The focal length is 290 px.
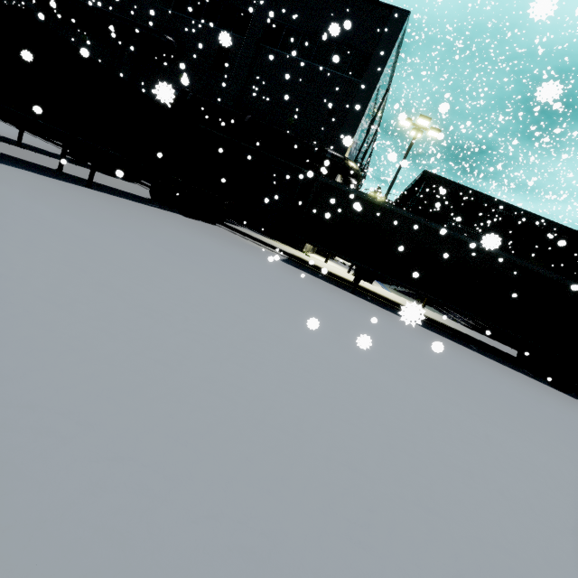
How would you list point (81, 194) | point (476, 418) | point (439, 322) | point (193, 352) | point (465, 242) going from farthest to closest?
point (439, 322), point (465, 242), point (81, 194), point (476, 418), point (193, 352)

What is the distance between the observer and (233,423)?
2.32 metres

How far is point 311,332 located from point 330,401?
203cm

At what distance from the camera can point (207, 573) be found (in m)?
1.35

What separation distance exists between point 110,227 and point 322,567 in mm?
6887

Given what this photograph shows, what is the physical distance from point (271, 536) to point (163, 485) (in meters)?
0.68

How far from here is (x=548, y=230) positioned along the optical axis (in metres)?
25.1

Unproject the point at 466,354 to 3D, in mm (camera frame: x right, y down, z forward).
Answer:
(6400, 2361, 10422)

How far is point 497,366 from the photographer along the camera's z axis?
1088cm

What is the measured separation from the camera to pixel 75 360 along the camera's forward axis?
2230mm

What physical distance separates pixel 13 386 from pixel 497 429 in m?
6.07

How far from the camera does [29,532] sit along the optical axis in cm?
123

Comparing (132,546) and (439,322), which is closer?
(132,546)

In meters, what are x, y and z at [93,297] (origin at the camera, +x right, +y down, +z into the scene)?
(-2.19, 0.10, 3.24)

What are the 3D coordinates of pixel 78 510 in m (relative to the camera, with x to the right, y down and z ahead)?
(-1.00, 1.05, 1.37)

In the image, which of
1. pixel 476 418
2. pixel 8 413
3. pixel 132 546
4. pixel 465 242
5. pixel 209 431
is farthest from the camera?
pixel 465 242

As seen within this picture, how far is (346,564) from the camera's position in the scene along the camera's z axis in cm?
166

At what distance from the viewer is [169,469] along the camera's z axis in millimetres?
1748

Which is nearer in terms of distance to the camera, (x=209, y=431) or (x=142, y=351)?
(x=209, y=431)

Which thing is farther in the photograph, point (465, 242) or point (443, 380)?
point (465, 242)

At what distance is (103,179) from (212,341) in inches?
557

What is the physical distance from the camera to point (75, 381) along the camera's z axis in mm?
2059

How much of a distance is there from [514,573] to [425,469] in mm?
853
